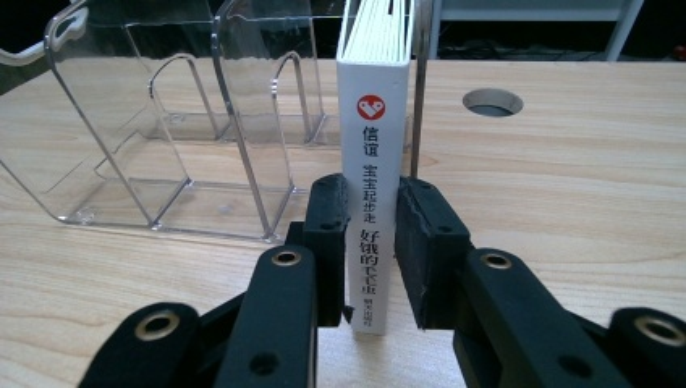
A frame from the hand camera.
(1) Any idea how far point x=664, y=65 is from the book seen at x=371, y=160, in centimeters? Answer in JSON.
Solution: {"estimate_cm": 39.3}
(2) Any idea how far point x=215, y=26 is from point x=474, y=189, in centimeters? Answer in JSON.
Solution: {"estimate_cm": 17.8}
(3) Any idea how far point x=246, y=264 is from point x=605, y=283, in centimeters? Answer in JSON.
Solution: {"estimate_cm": 19.1}
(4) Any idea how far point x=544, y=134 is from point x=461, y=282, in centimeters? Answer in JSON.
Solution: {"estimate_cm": 24.1}
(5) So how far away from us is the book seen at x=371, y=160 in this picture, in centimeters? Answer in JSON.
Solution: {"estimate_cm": 9.0}
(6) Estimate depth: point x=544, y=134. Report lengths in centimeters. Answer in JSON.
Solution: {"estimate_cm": 26.8}
